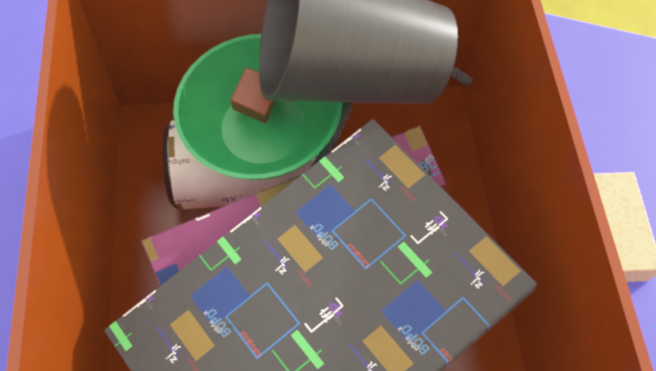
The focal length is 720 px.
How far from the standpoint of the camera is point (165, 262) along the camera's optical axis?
1.463ft

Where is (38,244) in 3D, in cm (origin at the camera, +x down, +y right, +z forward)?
(3.0, -14.9, 37.1)

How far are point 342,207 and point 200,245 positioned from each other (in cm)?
9.4

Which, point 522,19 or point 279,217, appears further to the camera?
point 522,19

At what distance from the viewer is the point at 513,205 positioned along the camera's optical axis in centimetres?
50.7

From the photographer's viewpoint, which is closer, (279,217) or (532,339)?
(279,217)

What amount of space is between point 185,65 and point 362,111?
0.490 ft

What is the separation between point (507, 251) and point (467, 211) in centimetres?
5.2

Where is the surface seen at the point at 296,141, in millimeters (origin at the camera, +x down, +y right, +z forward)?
(-30, -22, 495)

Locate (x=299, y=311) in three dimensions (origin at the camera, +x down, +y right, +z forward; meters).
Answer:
(0.071, -0.016, 0.407)

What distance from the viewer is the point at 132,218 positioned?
552 mm

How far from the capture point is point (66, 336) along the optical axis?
0.408 meters

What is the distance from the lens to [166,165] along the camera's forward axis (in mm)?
505

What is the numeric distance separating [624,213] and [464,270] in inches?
8.05

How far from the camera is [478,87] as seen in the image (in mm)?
571

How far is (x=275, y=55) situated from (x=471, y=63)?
7.49 inches

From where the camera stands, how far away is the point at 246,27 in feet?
1.735

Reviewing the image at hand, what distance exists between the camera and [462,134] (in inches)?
23.55

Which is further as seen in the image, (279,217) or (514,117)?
(514,117)

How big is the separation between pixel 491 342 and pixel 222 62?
0.274m

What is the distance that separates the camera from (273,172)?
451 mm
